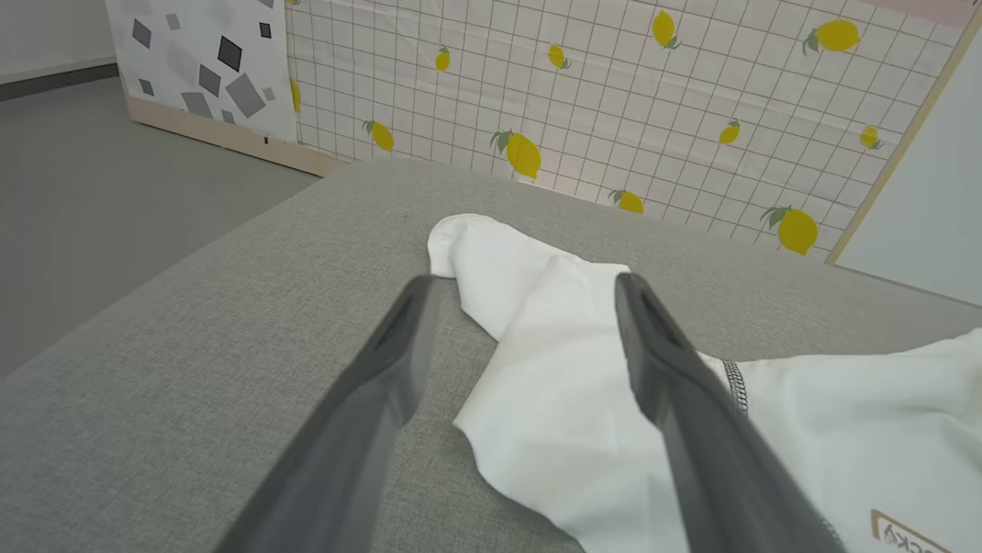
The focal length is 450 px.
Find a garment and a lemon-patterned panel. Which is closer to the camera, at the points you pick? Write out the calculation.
Garment: pixel (885, 419), depth ≈ 24.6 cm
Lemon-patterned panel: pixel (610, 61), depth ≈ 84.7 cm
Comparison: 24.6 < 84.7
Closer: garment
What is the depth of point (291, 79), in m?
1.03
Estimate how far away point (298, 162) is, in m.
1.15
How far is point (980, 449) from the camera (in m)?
0.24
